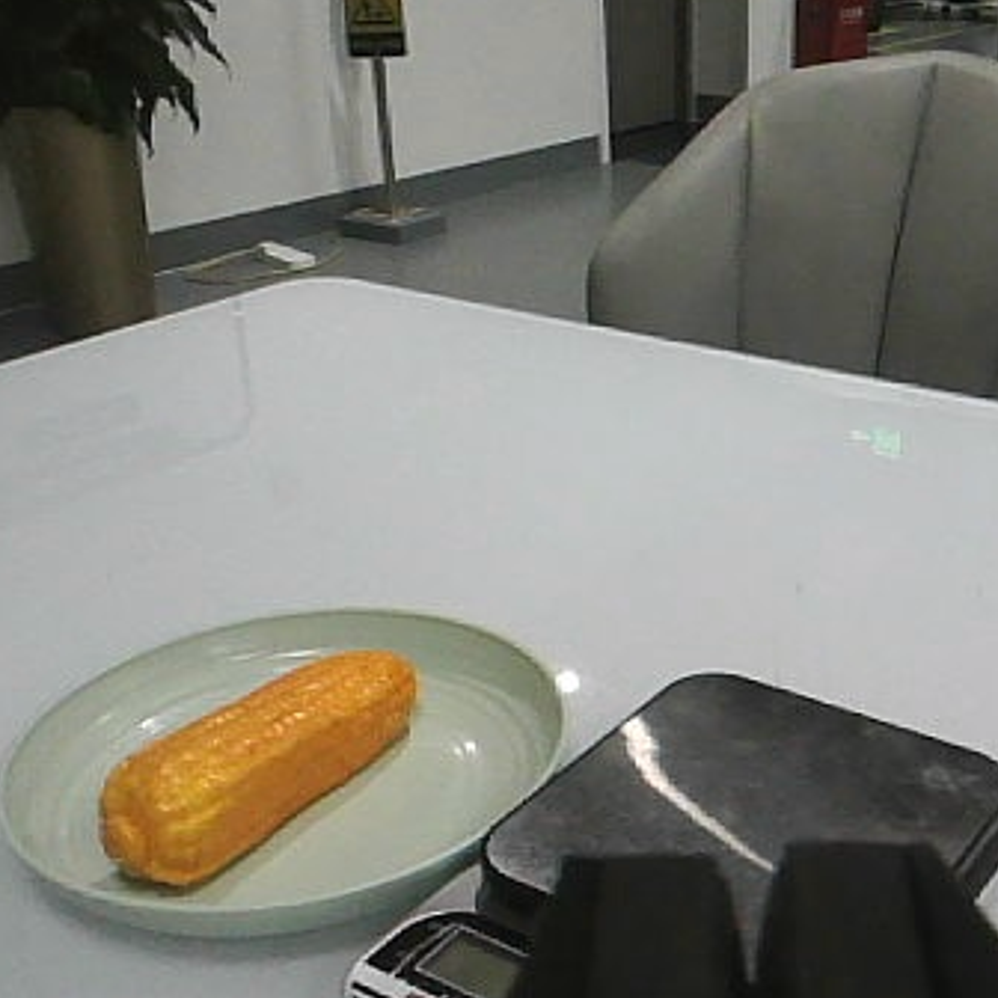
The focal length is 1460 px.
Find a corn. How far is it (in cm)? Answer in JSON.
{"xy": [212, 788], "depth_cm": 48.3}
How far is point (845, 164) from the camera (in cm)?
125.3
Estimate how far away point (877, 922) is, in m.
0.10
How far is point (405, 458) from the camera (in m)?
0.85
